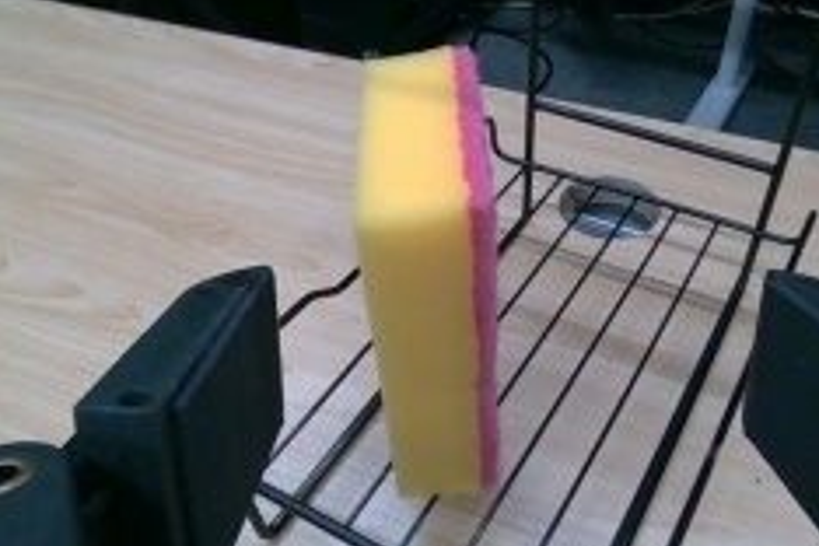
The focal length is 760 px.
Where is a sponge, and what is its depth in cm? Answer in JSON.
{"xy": [425, 208], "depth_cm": 15.5}
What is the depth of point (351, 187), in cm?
40.0
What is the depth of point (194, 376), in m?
0.074
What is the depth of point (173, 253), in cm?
37.0
